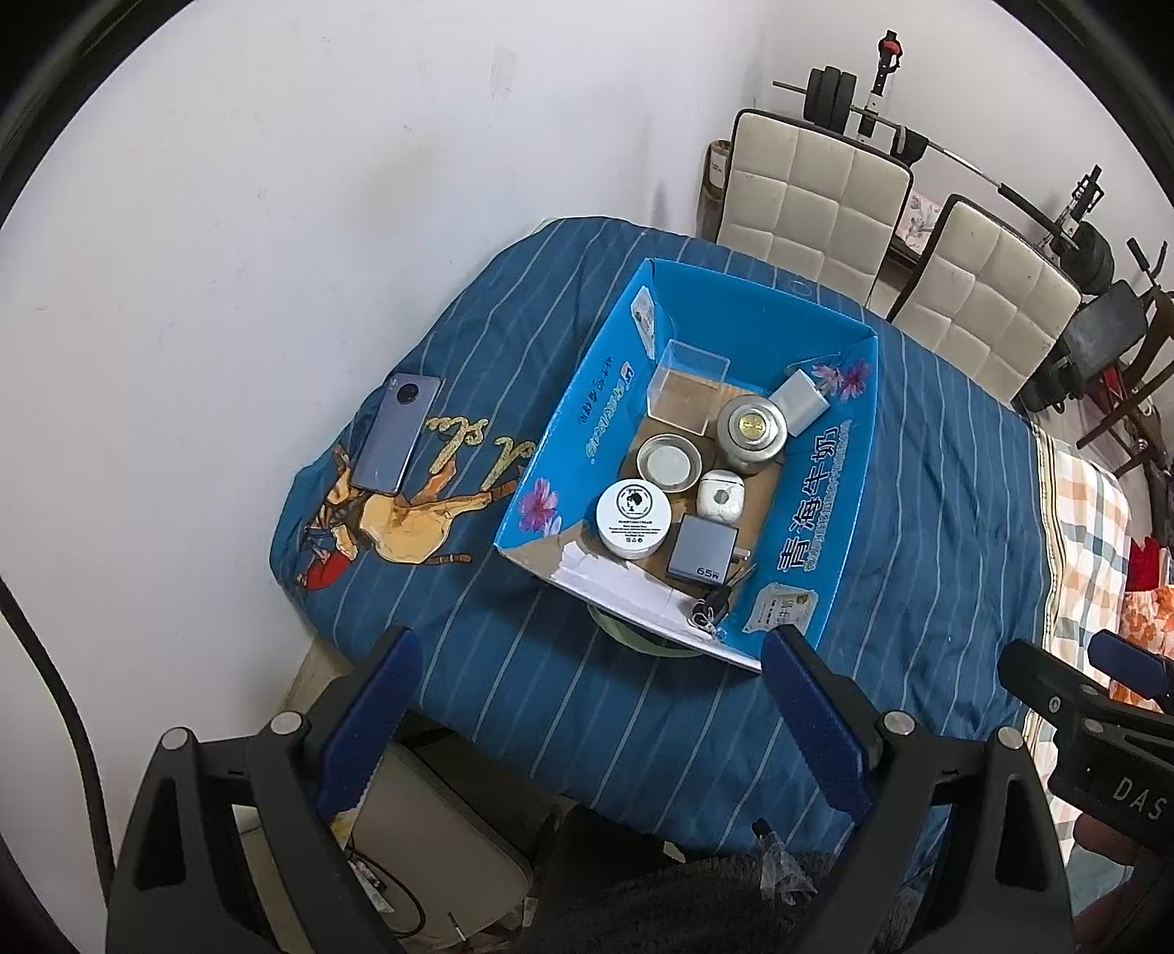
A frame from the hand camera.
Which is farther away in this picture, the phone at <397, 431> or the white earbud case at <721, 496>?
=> I think the phone.
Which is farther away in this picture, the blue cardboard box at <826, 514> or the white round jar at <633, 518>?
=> I think the white round jar.
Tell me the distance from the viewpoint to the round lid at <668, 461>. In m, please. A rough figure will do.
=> About 0.44 meters from the camera.
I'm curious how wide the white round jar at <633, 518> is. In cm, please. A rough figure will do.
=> Best guess: 7 centimeters.
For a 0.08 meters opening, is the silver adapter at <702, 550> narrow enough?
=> Yes
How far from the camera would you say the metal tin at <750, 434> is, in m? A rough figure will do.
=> Roughly 0.40 meters from the viewpoint.
